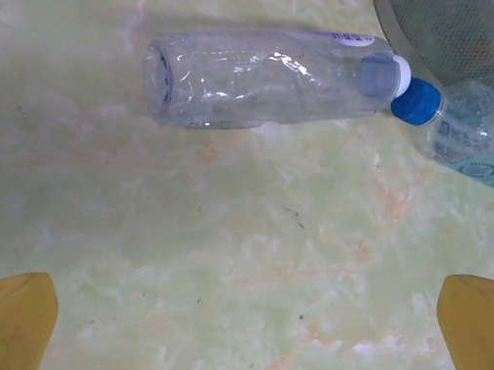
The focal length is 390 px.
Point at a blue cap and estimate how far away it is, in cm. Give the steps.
Pixel: (416, 107)
Edge pixels: (403, 120), (434, 85)
Size in pixels = √((434 - 403)² + (120 - 85)²) = 47 px
Real size ≈ 3.2 cm
Distance from the camera = focal length × real size / size in pixels = 390 × 3.2 / 47 = 26.6 cm
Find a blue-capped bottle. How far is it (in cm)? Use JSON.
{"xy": [473, 132], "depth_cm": 27.1}
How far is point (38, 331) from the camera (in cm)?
8.6
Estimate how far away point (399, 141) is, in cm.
30.5
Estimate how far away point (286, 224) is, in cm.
23.4
